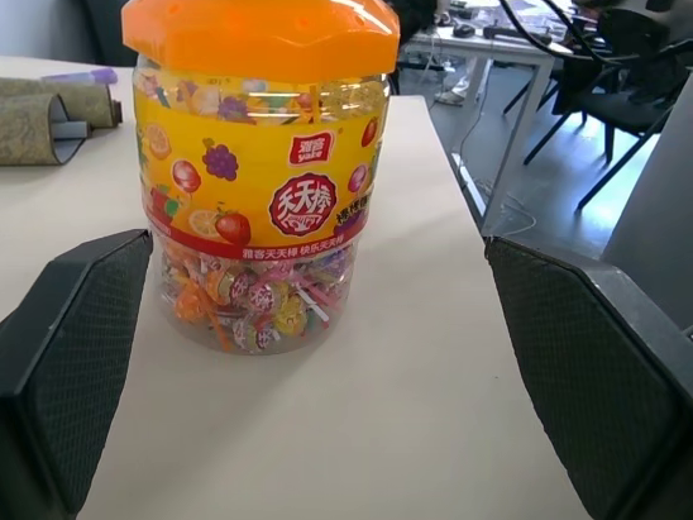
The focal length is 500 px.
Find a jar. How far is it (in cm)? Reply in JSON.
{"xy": [267, 51], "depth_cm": 18.7}
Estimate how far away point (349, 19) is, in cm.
19.5
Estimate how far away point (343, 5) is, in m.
0.198
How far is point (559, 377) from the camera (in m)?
0.075
